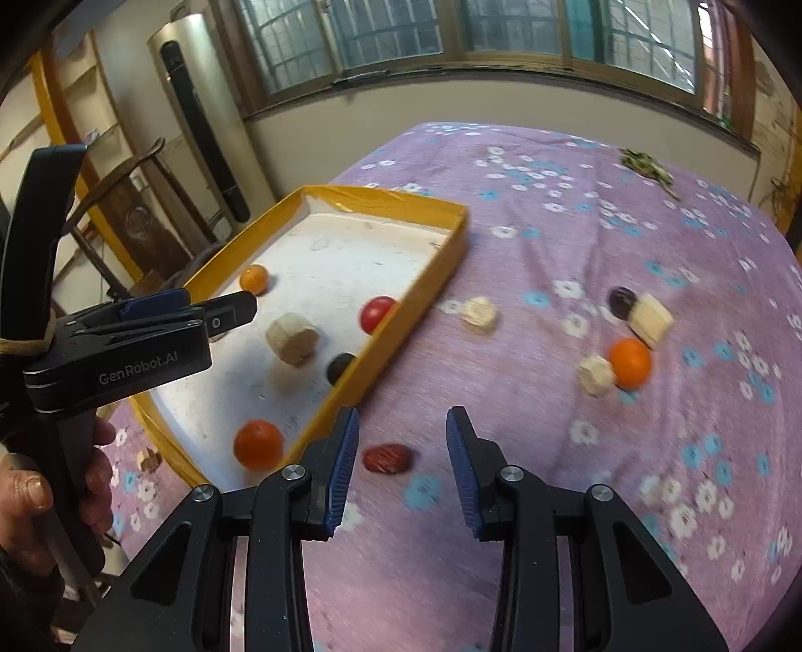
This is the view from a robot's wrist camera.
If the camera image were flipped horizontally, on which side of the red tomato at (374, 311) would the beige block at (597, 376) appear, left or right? Left
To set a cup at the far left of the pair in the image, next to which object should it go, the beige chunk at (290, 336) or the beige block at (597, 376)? The beige chunk
